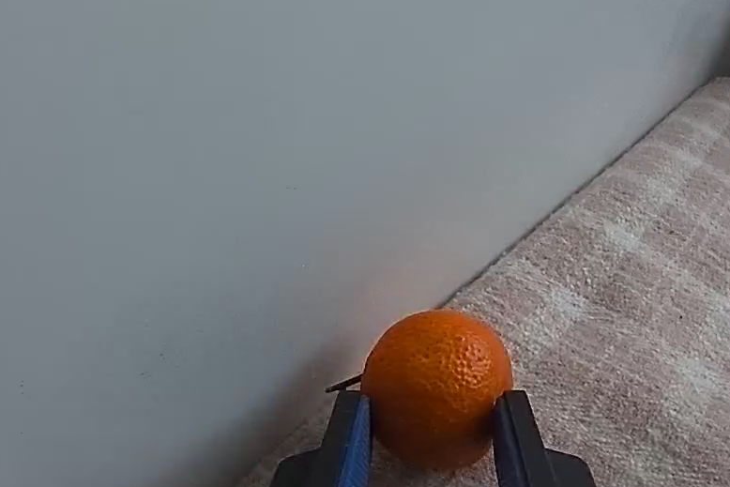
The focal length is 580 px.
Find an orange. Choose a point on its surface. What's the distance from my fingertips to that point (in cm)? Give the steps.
Where the fingertips would meet: at (431, 410), depth ≈ 13.1 cm
Orange: at (437, 389), depth ≈ 11.5 cm
Forward = object depth − fingertip depth = 11.5 − 13.1 = -1.6 cm
Right of the fingertips ≈ 0.1 cm
Down from the fingertips ≈ -0.9 cm
Total distance = √(forward² + right² + down²) = √((-1.6)² + 0.1² + (-0.9)²) = 1.8 cm
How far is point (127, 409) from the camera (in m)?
0.085
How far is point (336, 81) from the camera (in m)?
0.086
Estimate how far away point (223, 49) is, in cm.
6.6
